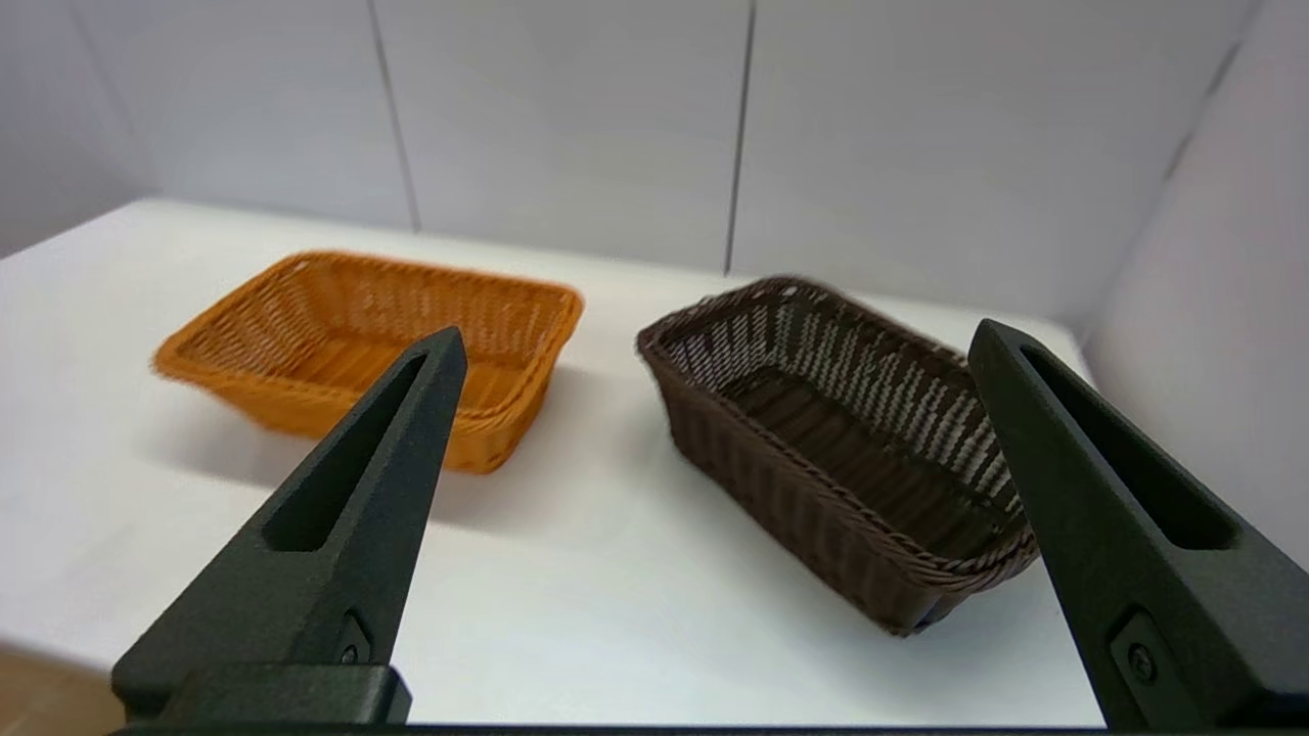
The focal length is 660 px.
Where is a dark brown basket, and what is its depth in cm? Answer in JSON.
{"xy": [829, 417], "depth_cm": 54.0}
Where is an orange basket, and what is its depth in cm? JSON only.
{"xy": [288, 349], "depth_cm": 58.2}
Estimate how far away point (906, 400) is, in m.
0.50
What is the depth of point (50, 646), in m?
0.39
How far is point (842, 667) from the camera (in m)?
0.38
